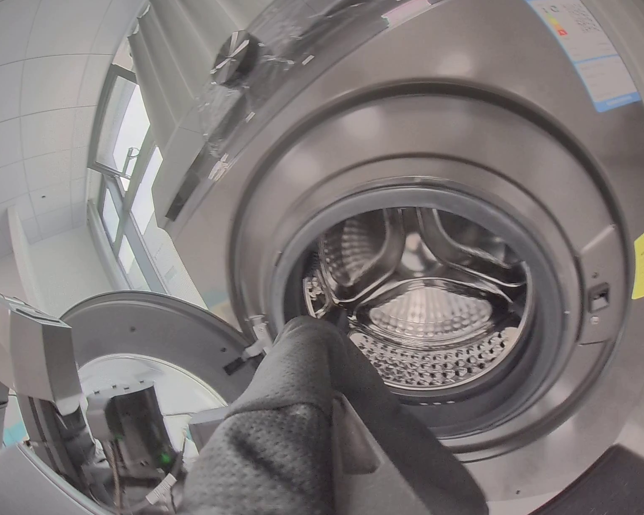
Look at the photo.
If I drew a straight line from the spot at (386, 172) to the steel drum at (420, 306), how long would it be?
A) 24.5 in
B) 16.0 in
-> B
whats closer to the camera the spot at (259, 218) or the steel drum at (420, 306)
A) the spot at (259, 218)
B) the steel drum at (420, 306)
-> A
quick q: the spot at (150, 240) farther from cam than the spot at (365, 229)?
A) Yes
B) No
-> A
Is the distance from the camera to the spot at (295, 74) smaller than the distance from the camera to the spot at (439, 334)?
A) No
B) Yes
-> B
